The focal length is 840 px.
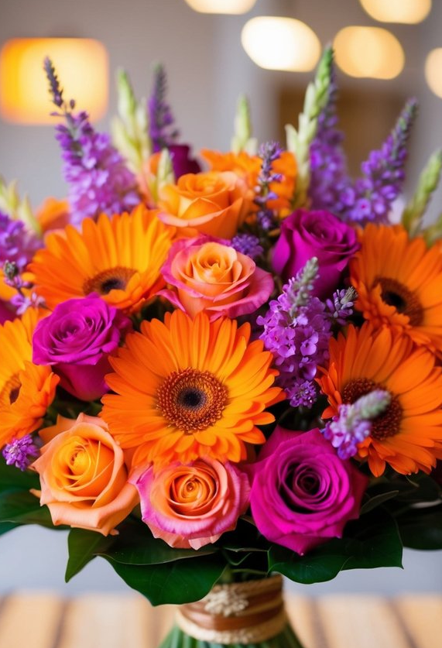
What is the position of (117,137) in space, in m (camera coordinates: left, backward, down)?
(0.09, -0.76, -0.17)

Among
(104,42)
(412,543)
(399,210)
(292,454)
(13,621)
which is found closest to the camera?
(292,454)

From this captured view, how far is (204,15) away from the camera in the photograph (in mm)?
5860

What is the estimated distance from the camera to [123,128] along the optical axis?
2.49ft

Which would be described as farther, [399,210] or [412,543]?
[399,210]

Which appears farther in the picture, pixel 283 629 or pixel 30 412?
pixel 283 629

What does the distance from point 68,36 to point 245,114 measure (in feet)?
17.9

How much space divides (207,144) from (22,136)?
128cm

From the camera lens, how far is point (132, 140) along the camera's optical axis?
29.4 inches

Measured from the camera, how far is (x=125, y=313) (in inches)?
24.3

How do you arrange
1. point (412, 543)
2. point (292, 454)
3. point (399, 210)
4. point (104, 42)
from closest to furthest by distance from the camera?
point (292, 454)
point (412, 543)
point (399, 210)
point (104, 42)

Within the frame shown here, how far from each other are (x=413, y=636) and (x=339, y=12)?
526 centimetres

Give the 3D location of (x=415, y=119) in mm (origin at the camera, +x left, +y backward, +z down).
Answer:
(-167, -736, -176)

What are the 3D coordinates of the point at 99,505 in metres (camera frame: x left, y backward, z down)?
(0.08, -0.57, 0.12)

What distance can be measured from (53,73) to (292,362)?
304 millimetres

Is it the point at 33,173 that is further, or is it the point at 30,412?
the point at 33,173

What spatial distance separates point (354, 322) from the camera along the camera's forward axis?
659 millimetres

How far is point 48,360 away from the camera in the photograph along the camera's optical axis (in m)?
0.58

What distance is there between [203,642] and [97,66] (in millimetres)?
4349

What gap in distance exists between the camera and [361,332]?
23.9 inches

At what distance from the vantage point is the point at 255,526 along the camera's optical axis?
606mm

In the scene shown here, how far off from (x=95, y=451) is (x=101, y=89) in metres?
4.50

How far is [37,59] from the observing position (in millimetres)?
4570
